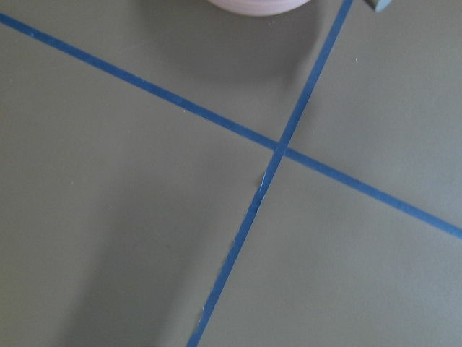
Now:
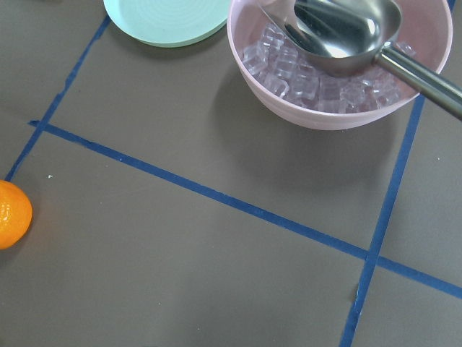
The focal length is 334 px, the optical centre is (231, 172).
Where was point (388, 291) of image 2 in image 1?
[291, 179]
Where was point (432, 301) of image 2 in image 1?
[329, 189]
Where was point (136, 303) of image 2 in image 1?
[48, 181]
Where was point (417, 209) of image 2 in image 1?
[329, 106]
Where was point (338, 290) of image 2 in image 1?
[246, 176]
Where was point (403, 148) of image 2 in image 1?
[326, 46]
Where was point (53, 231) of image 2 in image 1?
out of view
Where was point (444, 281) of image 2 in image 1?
[342, 172]
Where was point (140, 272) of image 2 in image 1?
[53, 152]
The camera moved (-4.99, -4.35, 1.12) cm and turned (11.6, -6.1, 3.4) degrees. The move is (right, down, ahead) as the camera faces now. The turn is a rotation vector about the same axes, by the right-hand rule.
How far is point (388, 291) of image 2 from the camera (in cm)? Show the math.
Same point in image 1: (291, 179)
Lens distortion: small
With the camera's turn undone = (291, 179) rotated by (-11.6, 6.1, -3.4) degrees = (333, 244)
Shift in x = 333 - 388 = -55 px
Pixels from centre = 333 - 231 = 102 px
Depth = (focal length × move right - pixels from centre × move ahead) / shift = (334 × (-4.99) - 102 × 1.12) / (-55) = (-1666.66 - 114.24) / (-55) = -1780.9 / (-55) = 32.4 cm
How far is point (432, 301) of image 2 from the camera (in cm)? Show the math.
Same point in image 1: (329, 189)
Lens distortion: small
With the camera's turn undone = (329, 189) rotated by (-11.6, 6.1, -3.4) degrees = (376, 253)
Shift in x = 376 - 432 = -56 px
Pixels from centre = 376 - 231 = 145 px
Depth = (focal length × move right - pixels from centre × move ahead) / shift = (334 × (-4.99) - 145 × 1.12) / (-56) = (-1666.66 - 162.4) / (-56) = -1829.06 / (-56) = 32.7 cm
